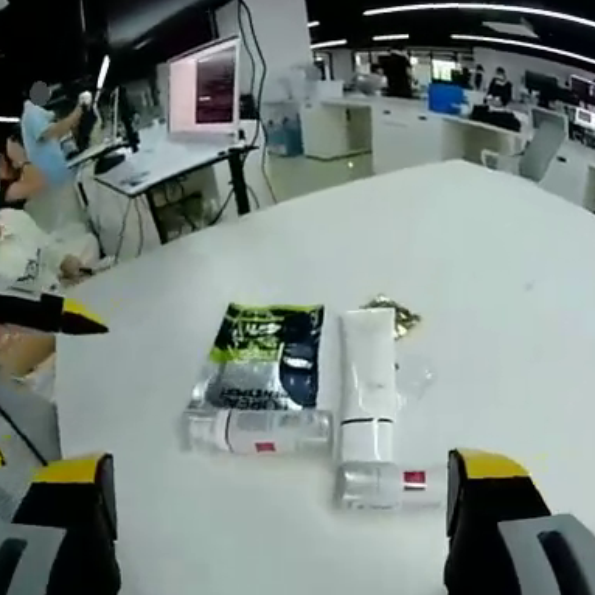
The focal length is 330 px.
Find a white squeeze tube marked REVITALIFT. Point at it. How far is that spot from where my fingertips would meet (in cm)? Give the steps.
Where the fingertips would meet: pixel (306, 446), depth ~ 12.8 cm
White squeeze tube marked REVITALIFT: pixel (368, 404), depth ~ 24.7 cm
Forward = object depth - fingertip depth = 24.7 - 12.8 = 11.9 cm
Right of the fingertips ~ 6.0 cm
Down from the fingertips ~ 1.7 cm
Distance = sqrt(forward**2 + right**2 + down**2) = sqrt(11.9**2 + 6.0**2 + 1.7**2) = 13.4 cm
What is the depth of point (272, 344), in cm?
34.7
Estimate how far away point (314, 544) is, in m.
0.191
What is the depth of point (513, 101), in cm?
352.9
